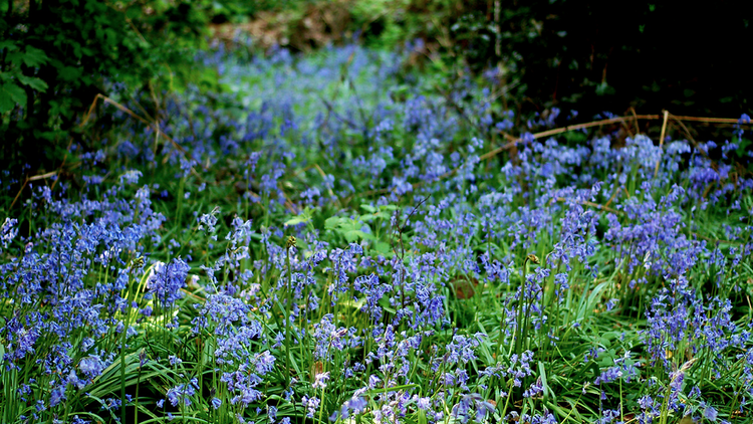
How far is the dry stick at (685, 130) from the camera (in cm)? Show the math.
Edges: (671, 114), (697, 145)
Real size ≈ 30.1 cm
Size in pixels = √((697 − 671)² + (145 − 114)²) = 40 px
Focal length ≈ 600 px
Distance = focal length × real size / size in pixels = 600 × 30.1 / 40 = 451.5 cm
